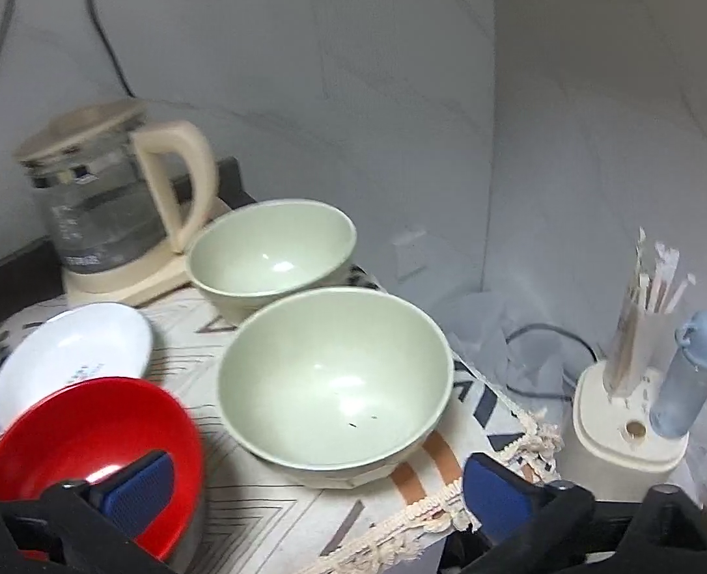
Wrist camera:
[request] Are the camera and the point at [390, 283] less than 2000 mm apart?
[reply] Yes.
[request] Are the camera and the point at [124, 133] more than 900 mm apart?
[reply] No.
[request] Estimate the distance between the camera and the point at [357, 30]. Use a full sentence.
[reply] The distance between the lens and the point at [357, 30] is 678 mm.
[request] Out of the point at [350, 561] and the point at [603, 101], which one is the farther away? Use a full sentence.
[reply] Comparing how far the point at [350, 561] and the point at [603, 101] are from the camera, the farther is the point at [603, 101].
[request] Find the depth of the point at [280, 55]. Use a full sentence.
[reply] Looking through the camera, the point at [280, 55] is about 634 mm away.
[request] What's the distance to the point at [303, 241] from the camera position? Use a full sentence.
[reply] From where the picture was taken, the point at [303, 241] is about 470 mm away.
